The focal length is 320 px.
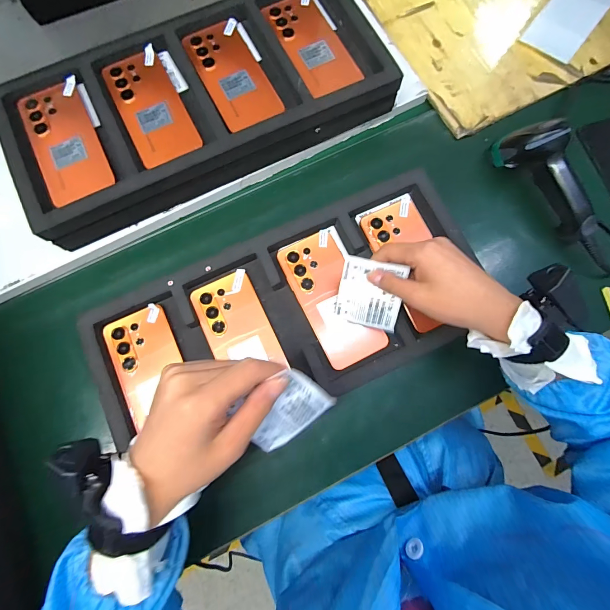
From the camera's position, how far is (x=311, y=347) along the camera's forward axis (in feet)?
1.277

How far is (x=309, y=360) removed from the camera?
0.378 meters

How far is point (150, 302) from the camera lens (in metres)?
0.398

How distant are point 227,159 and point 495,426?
1.182 m

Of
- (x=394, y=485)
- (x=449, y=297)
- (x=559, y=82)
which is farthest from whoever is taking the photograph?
(x=559, y=82)

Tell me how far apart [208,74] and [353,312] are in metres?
0.364

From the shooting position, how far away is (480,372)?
39.2 cm

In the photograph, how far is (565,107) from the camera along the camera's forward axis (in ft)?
1.573

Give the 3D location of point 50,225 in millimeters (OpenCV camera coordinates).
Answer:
(-286, -89, 358)

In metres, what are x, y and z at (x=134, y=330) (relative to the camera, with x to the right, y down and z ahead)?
(-0.211, 0.031, 0.396)

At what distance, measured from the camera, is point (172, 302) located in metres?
0.401

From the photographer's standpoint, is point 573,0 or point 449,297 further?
point 573,0

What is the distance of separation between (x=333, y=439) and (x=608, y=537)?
24.3 cm

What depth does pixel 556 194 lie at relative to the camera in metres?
0.422

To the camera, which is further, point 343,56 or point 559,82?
point 559,82

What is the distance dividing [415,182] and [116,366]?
0.444 metres

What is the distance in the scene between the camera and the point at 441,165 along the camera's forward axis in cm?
46.6

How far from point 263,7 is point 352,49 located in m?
0.134

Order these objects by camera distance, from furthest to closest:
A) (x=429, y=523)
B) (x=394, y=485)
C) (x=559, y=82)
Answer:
1. (x=559, y=82)
2. (x=394, y=485)
3. (x=429, y=523)

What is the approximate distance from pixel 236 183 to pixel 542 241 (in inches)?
17.38

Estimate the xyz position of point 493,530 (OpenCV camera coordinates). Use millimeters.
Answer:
(182, 218, 309)

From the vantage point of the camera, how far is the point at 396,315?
0.371 metres

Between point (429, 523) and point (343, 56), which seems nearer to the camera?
point (429, 523)
